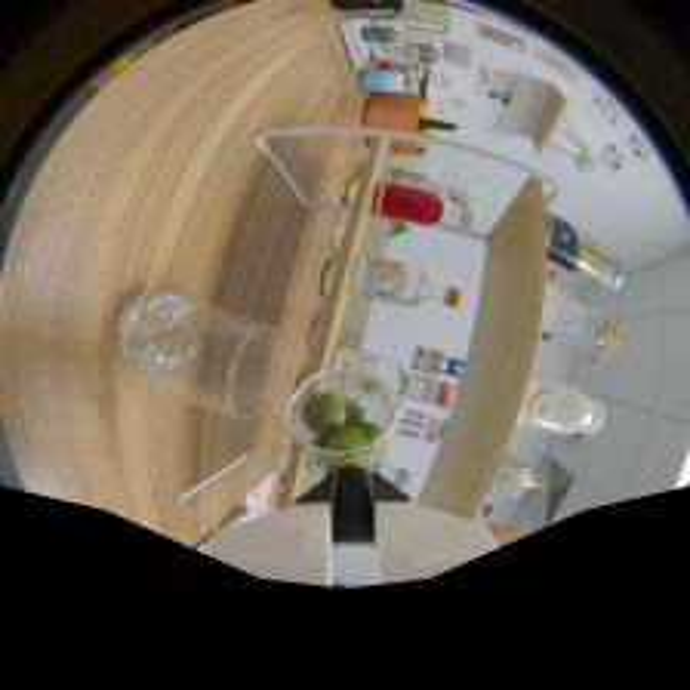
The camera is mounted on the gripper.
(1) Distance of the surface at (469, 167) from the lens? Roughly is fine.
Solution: Approximately 102 cm.
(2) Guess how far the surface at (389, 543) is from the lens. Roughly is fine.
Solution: Estimated at 7 cm.
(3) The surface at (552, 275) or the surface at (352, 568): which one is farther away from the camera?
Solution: The surface at (352, 568) is the more distant one.
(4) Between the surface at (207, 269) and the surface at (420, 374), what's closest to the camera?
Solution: The surface at (207, 269) is closer to the camera.
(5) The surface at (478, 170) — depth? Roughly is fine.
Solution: Close to 101 cm.
